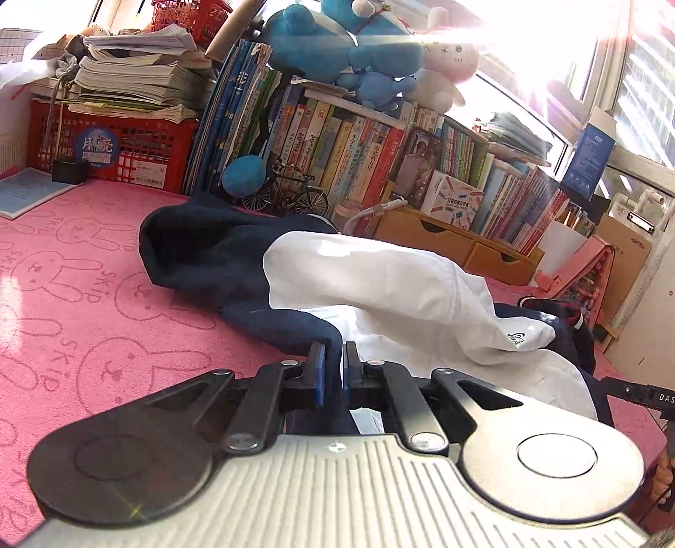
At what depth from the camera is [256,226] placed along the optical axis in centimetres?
32.1

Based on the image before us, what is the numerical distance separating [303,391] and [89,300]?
9.67 inches

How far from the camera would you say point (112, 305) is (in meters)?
0.23

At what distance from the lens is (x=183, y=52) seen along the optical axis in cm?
36.1

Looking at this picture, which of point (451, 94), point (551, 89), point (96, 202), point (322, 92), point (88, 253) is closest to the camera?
point (88, 253)

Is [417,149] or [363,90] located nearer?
[363,90]

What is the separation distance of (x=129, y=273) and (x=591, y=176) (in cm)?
101.0

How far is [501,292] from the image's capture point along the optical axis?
668 mm

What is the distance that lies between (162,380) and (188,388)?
14.6cm

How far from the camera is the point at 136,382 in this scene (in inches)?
7.10

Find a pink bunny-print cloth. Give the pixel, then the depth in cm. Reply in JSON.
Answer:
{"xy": [85, 304], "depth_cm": 21.3}

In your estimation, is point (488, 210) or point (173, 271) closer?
point (173, 271)

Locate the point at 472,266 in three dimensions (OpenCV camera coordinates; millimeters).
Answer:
(320, -15, 695)

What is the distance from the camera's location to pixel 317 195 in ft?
1.92

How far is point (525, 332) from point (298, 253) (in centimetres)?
30.2

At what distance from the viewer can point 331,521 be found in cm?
3.9

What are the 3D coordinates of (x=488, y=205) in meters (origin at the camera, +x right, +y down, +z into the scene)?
(0.359, -0.160, 0.670)

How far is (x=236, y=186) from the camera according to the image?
1.593 feet
